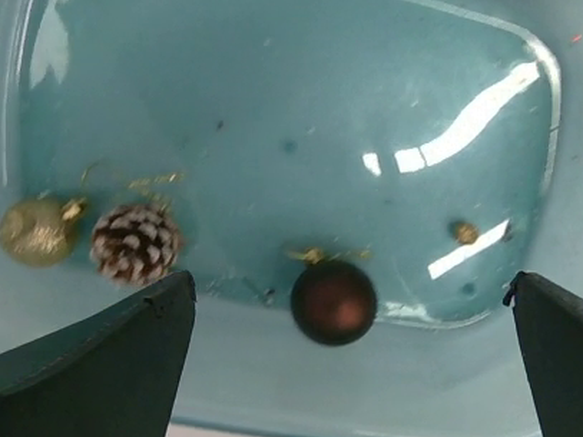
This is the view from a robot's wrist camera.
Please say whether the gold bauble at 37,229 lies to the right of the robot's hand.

No

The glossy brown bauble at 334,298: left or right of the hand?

Left.

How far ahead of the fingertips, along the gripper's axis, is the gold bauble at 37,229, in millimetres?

97 mm.

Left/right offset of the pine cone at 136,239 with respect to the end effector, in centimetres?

For the pine cone at 136,239: 11.0 cm to the left.

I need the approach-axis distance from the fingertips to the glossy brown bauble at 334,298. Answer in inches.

Around 2.8 in to go.

